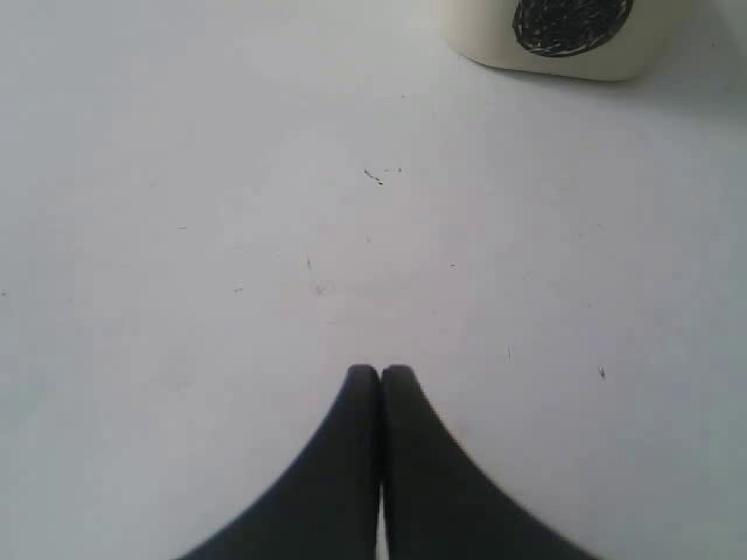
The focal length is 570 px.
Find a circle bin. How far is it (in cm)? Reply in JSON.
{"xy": [560, 35], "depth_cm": 36.1}
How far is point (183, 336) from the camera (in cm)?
24.3
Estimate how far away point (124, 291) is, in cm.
25.3
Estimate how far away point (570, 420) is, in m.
0.24
